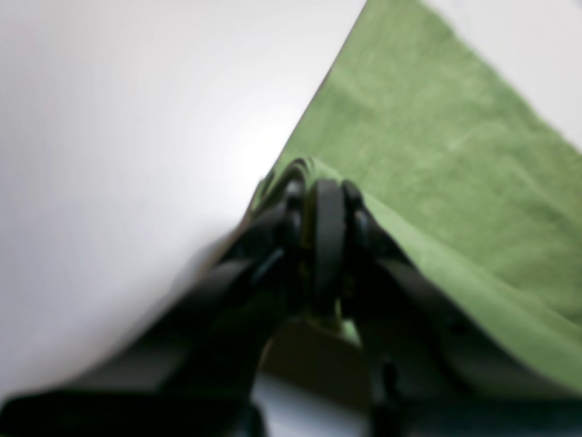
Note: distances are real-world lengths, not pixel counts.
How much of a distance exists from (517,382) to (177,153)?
0.611 ft

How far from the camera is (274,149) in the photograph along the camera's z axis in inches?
8.29

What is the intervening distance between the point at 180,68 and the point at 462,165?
0.214 meters

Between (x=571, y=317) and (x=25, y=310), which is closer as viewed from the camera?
(x=25, y=310)

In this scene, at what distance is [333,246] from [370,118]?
0.163m

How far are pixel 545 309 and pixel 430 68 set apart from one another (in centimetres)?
21.9

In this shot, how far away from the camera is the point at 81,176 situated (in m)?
0.177

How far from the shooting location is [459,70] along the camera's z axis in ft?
0.887

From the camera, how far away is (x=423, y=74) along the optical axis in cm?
25.7

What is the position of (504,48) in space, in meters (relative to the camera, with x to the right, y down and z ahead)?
(0.200, -0.160, 0.294)

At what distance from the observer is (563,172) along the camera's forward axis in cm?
29.1

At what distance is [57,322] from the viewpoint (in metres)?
0.162

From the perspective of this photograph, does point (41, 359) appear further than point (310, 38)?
No

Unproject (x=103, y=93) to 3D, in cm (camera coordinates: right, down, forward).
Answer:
(-10.2, -6.8, 18.8)

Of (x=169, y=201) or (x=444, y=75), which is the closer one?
(x=169, y=201)

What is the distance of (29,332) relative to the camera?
0.159 m

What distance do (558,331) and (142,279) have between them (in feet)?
1.013

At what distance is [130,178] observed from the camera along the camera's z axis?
18.3cm

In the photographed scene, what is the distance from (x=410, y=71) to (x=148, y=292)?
0.789 ft

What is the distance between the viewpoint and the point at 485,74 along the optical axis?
0.915ft

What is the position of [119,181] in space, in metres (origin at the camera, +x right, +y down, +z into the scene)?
(-0.090, -0.019, 0.182)
